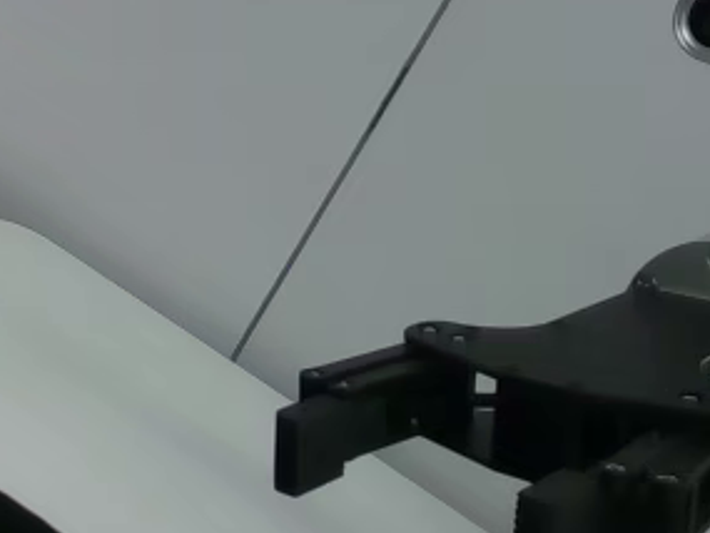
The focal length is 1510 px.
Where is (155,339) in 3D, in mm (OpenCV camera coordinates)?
(-112, 41, 845)

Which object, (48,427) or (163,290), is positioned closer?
(48,427)

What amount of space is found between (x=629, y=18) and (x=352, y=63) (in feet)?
0.504

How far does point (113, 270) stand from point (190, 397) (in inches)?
6.11

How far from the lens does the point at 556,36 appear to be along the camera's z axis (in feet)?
2.811

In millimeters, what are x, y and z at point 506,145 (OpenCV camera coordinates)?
(85, -68, 868)

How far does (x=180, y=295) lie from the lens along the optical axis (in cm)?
91.2

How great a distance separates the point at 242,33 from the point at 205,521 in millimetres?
338

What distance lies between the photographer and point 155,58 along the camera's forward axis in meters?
0.897

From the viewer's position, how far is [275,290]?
0.902m

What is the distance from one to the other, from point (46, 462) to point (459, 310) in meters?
0.328

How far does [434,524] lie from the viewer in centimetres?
82.8

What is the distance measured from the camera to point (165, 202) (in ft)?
2.975

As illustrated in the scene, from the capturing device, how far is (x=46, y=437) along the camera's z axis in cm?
63.9

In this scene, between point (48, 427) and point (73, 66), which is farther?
point (73, 66)

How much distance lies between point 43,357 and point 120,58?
245 mm

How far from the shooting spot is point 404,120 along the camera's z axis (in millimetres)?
877

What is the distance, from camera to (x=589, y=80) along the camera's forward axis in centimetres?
85.6

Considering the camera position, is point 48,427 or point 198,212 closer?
point 48,427

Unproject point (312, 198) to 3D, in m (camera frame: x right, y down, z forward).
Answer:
(-0.025, -0.040, 0.891)

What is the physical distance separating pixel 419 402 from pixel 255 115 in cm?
48.5
